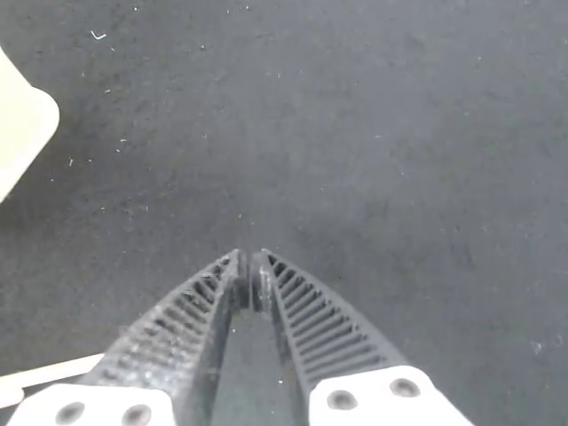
How far away does the spot at <180, 296> sit from the point where this was shot (inches)? Use a full sentence.
Answer:
The spot at <180, 296> sits 4.1in from the camera.
Which of the spot at <300, 194> and the spot at <220, 19> is at the greater distance from the camera? Use a full sentence.
Answer:
Out of the spot at <300, 194> and the spot at <220, 19>, the one further from the camera is the spot at <220, 19>.
How far does the spot at <377, 60> lie from the point of view of this shot (inches)? Use a full sentence.
Answer:
The estimated depth of the spot at <377, 60> from the camera is 8.5in.
How far is the spot at <134, 166> to the spot at <180, 296> (inches)? Use a full sentence.
Answer:
The spot at <134, 166> and the spot at <180, 296> sit about 4.0in from each other.
